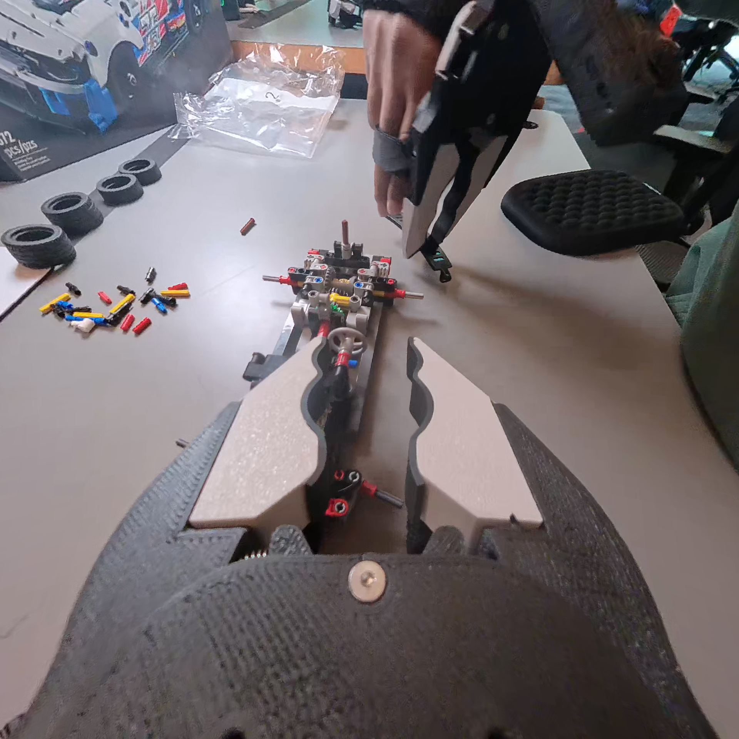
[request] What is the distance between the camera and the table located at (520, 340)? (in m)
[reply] 0.248 m
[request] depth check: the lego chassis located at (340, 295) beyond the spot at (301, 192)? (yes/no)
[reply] no
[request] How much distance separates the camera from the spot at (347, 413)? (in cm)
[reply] 19.7 cm
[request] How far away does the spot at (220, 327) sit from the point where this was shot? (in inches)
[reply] 9.9 in
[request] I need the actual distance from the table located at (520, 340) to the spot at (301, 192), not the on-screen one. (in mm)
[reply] 306 mm
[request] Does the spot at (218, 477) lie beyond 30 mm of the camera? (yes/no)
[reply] yes
